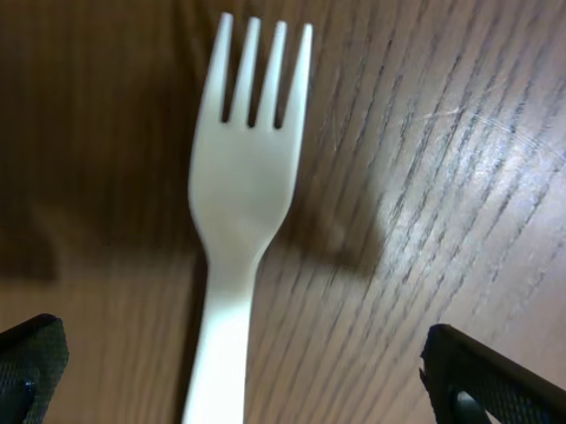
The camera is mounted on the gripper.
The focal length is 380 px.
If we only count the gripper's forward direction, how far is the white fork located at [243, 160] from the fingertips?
Approximately 22 millimeters
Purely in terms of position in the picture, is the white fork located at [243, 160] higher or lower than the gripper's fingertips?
Higher
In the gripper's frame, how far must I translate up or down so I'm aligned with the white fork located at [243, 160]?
42 millimeters up
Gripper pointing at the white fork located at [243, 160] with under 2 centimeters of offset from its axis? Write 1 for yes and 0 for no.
0
